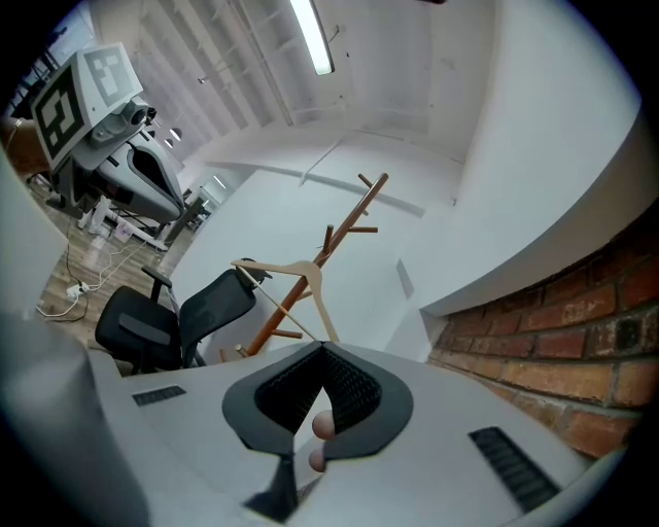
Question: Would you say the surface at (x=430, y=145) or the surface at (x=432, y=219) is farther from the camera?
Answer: surface at (x=430, y=145)

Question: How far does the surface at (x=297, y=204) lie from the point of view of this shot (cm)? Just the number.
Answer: 138

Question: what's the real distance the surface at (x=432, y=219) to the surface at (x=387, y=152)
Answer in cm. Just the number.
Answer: 94

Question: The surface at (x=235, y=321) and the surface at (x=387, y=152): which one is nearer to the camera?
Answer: surface at (x=235, y=321)

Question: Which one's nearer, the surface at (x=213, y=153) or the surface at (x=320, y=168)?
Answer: surface at (x=320, y=168)

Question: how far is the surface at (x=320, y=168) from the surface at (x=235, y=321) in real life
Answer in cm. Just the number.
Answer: 161

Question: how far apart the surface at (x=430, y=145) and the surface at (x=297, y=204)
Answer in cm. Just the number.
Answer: 154

